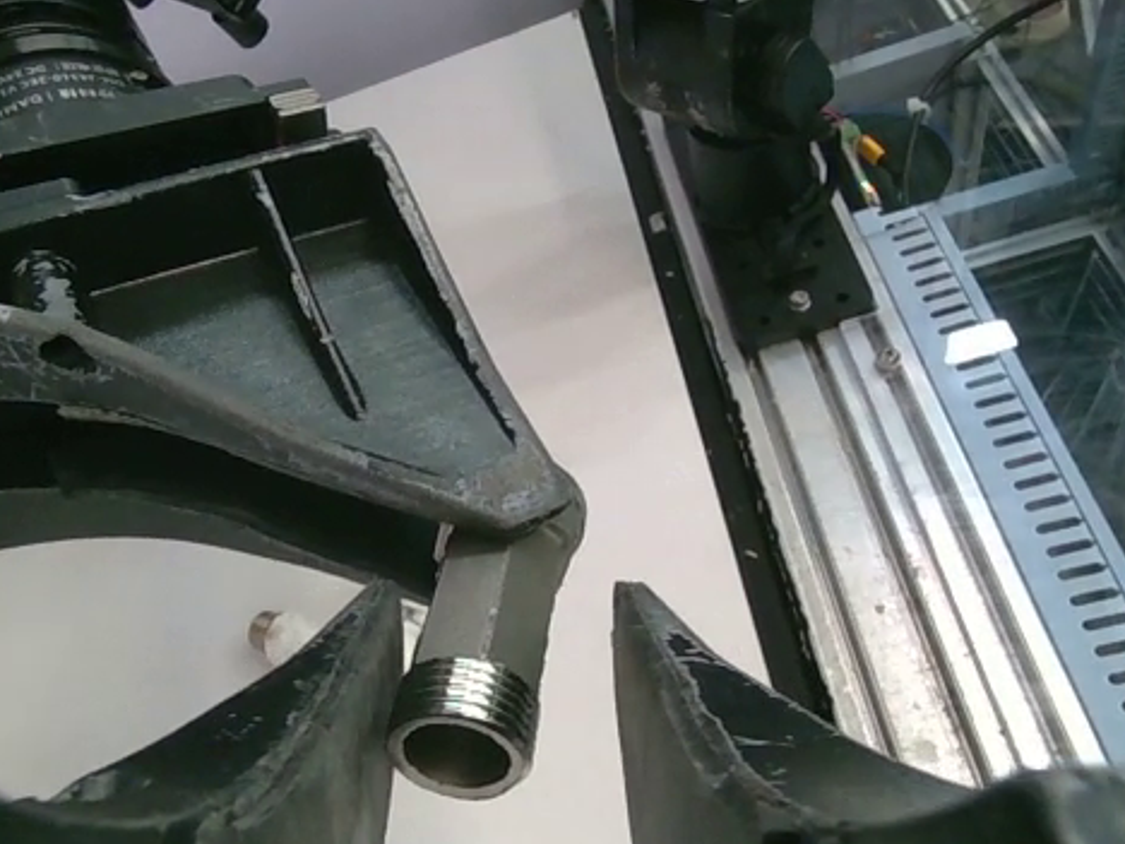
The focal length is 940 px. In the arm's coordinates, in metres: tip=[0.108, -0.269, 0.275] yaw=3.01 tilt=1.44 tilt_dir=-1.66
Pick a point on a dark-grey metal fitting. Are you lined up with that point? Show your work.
Dark-grey metal fitting: pixel (467, 708)
Spot straight below the gripper: (505, 608)
Error right in the picture ≈ 0.001 m
Error up in the picture ≈ -0.023 m
Picture right, in the arm's axes = (cos(yaw), sin(yaw)) = (cos(3.01), sin(3.01)) = (-0.991, 0.131)
Picture up, in the arm's axes = (-sin(yaw), cos(yaw)) = (-0.131, -0.991)
Move = error right · picture right + error up · picture up = 0.001 · (-0.991, 0.131) + (-0.023) · (-0.131, -0.991) = (0.002, 0.023) m
New position = tip + move = (0.108, -0.269) + (0.002, 0.023) = (0.110, -0.246) m
Distance to move = √(0.002² + 0.023²) = 0.023 m
Lined up (within 0.02 m)? 0.023 ≥ 0.02, so no
